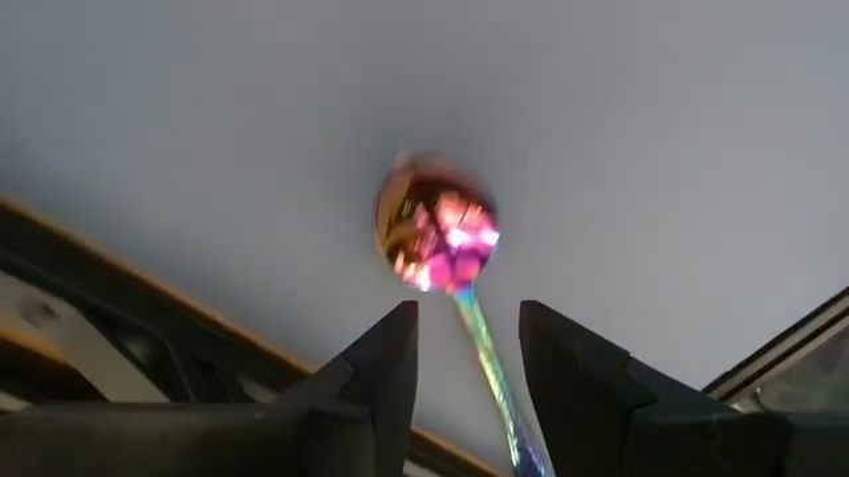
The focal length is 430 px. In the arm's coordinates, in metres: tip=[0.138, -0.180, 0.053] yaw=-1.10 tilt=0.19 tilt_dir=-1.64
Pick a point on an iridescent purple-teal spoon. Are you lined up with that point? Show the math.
Iridescent purple-teal spoon: pixel (445, 252)
Where the gripper would land: (431, 228)
Offset right in the image ≈ 0.006 m
Offset up in the image ≈ -0.011 m
Image right, in the arm's axes = (cos(yaw), sin(yaw)) = (cos(-1.10), sin(-1.10)) = (0.454, -0.891)
Image up, in the arm's axes = (-sin(yaw), cos(yaw)) = (0.891, 0.454)
Move = offset right * image right + offset up * image up = 0.006 * (0.454, -0.891) + (-0.011) * (0.891, 0.454) = (-0.007, -0.010) m
New position = tip + move = (0.138, -0.180) + (-0.007, -0.010) = (0.131, -0.190) m
Distance to move = sqrt((-0.007)^2 + (-0.010)^2) = 0.012 m
Lined up (within 0.02 m)? 0.012 < 0.02, so yes
